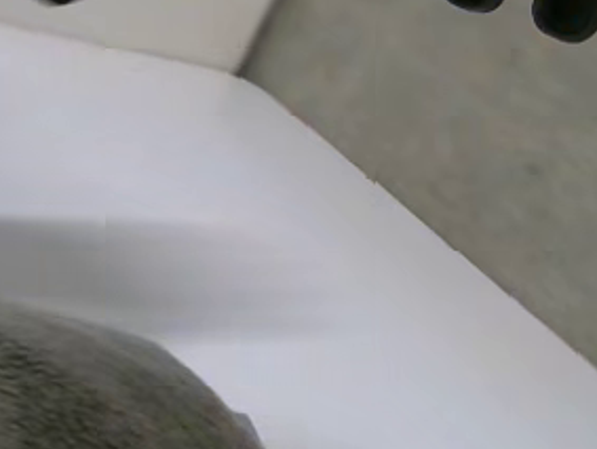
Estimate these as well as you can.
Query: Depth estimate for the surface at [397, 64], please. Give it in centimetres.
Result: ~83 cm
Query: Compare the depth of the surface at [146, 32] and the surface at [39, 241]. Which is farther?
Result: the surface at [146, 32]
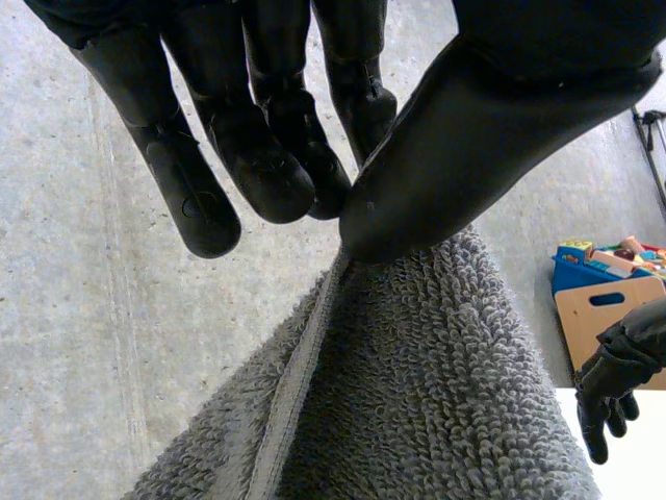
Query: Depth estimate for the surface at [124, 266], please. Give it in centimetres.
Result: ~61 cm
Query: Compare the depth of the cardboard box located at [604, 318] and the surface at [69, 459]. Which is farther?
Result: the cardboard box located at [604, 318]
